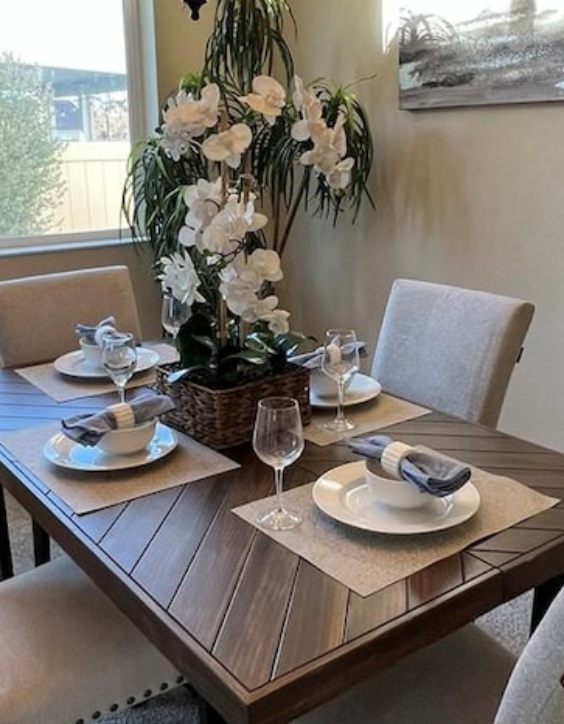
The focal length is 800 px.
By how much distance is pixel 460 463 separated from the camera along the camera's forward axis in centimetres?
147

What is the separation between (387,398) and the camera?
1888 millimetres

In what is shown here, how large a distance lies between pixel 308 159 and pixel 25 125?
6.66 ft

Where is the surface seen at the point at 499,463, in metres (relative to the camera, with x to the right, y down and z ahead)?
(0.41, 0.19, 1.52)

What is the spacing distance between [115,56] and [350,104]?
1.11m

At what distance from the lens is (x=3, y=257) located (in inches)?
125

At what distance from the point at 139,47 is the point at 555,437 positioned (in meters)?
2.39

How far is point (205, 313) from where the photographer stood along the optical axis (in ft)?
5.33

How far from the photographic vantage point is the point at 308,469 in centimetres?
150

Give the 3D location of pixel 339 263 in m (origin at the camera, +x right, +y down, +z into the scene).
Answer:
(0.25, -0.44, 3.49)

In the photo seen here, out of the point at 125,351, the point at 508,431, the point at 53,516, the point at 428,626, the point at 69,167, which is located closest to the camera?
the point at 428,626

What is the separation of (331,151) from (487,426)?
0.78 meters

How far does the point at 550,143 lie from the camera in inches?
97.8

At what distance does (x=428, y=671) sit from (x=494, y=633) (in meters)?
0.99

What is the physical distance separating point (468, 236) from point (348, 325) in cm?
82

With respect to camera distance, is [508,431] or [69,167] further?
[69,167]

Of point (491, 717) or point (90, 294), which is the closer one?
point (491, 717)

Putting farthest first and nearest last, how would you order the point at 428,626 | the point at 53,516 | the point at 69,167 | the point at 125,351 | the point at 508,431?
the point at 69,167, the point at 508,431, the point at 125,351, the point at 53,516, the point at 428,626

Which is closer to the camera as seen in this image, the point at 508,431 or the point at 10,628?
the point at 10,628

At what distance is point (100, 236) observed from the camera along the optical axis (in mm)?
3482

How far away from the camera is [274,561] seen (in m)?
1.20

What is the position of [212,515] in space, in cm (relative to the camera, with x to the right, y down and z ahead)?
(-12, 26, 135)

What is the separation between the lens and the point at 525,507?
4.39ft
